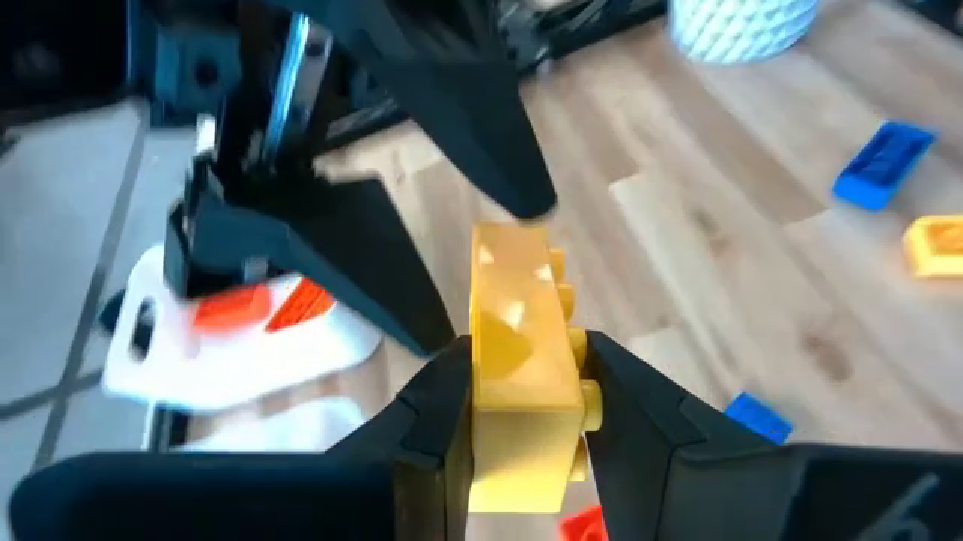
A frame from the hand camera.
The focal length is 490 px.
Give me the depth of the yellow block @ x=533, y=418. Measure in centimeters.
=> 8.4
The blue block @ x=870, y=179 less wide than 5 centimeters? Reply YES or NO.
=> YES
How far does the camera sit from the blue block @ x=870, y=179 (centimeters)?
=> 33.5
